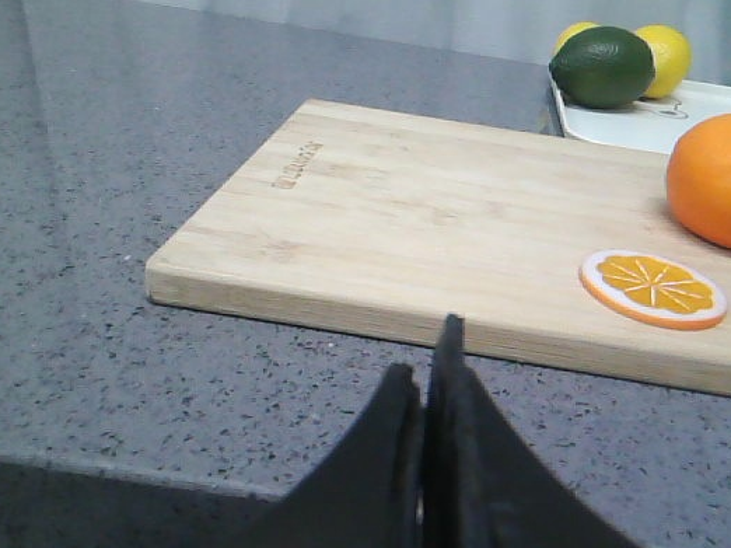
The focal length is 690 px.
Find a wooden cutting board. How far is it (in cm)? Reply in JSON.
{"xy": [371, 223], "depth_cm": 30.7}
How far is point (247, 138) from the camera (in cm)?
42.9
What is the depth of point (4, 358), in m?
0.22
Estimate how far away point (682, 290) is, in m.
0.28
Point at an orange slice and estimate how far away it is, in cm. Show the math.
Position in the image: (651, 289)
Edges: (581, 265), (724, 313)
Apparent size = sqrt((724 - 581)^2 + (313 - 265)^2) = 151 px
Real size ≈ 5.8 cm
Distance = focal length * real size / apparent size = 690 * 5.8 / 151 = 26.5 cm
